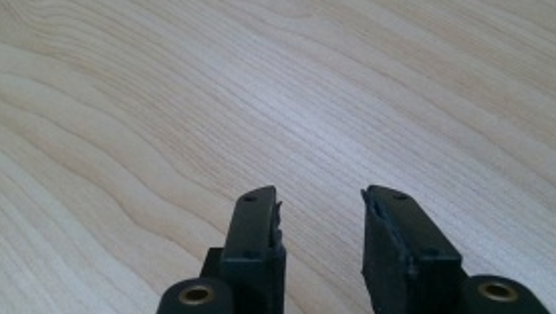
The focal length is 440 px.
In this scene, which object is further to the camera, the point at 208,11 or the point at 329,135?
the point at 208,11

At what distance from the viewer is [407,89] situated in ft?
0.632

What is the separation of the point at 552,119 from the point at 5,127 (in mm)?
247

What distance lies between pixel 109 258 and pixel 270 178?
72 mm

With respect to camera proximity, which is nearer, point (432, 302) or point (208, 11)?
point (432, 302)

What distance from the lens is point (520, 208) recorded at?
0.524 ft

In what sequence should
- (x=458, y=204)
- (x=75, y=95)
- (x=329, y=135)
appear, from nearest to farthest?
(x=458, y=204) < (x=329, y=135) < (x=75, y=95)

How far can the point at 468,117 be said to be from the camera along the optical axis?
0.181 m

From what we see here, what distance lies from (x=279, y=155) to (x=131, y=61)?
96 mm

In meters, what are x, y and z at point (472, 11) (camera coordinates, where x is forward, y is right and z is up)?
(0.208, 0.091, 0.068)

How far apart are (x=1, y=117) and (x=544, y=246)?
247mm

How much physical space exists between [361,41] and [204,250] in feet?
0.394

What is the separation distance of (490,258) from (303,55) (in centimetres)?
12.0

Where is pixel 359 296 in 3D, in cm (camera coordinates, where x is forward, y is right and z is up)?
(15.2, 2.9, -5.0)

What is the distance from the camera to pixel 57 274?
0.569ft

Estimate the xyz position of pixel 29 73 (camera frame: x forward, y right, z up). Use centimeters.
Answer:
(23.2, -12.9, 4.3)

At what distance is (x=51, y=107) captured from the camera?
21.8cm

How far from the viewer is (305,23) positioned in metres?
0.220

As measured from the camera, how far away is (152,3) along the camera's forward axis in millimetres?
244

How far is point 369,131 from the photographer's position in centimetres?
18.5

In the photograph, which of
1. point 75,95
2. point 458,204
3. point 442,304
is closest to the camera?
point 442,304

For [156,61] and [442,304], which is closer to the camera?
[442,304]

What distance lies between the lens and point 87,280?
17.0cm
